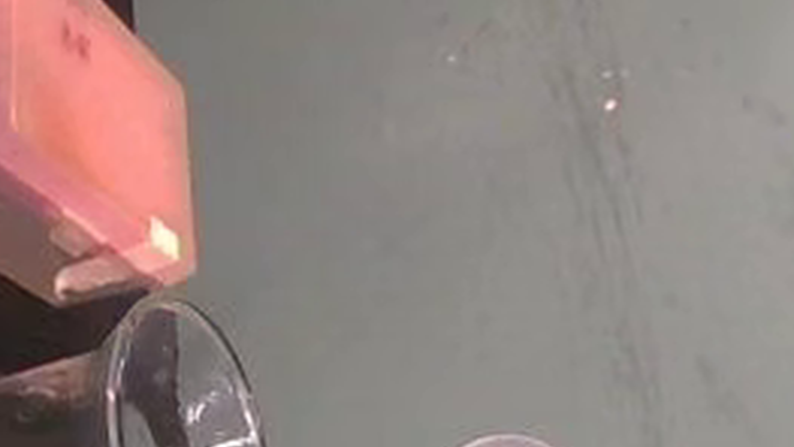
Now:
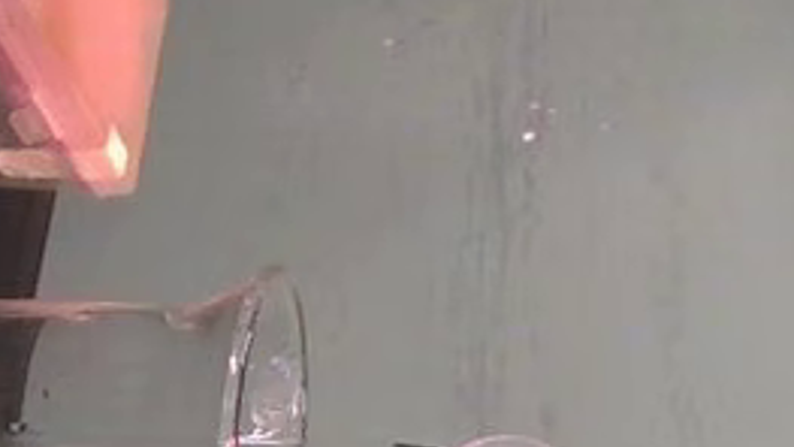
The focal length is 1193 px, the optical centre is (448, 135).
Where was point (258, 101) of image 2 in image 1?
[346, 151]
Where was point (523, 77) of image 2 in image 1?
[588, 48]
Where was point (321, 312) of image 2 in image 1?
[462, 331]
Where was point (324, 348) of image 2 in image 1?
[474, 365]
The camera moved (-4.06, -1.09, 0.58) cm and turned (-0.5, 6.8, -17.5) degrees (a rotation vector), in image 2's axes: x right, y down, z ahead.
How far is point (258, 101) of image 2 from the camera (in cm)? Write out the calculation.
Match in image 1: (346, 151)
Lens distortion: small
With the camera's turn undone = (346, 151) rotated by (0.5, -6.8, 17.5) degrees = (205, 87)
Disparity in x = 205 - 258 = -53 px
Pixels from centre = 205 - 448 = -243 px
Depth = (focal length × move right - pixels from centre × move ahead) / disparity = (1193 × (-4.06) - (-243) × 0.58) / (-53) = (-4843.58 - (-140.94)) / (-53) = -4702.64 / (-53) = 88.7 cm
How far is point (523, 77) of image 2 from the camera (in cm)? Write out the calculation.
Match in image 1: (588, 48)
Lens distortion: small
With the camera's turn undone = (588, 48) rotated by (0.5, -6.8, 17.5) degrees = (469, 63)
Disparity in x = 469 - 523 = -54 px
Pixels from centre = 469 - 448 = 21 px
Depth = (focal length × move right - pixels from centre × move ahead) / disparity = (1193 × (-4.06) - 21 × 0.58) / (-54) = (-4843.58 - 12.18) / (-54) = -4855.76 / (-54) = 89.9 cm
